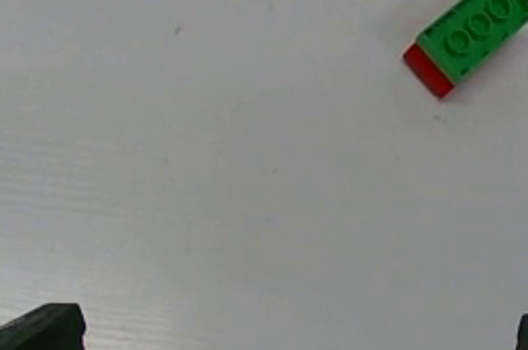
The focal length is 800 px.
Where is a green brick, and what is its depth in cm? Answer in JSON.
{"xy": [463, 37], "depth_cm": 40.8}
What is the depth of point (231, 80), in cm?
40.1
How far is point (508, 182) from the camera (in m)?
0.427
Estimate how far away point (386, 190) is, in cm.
40.9
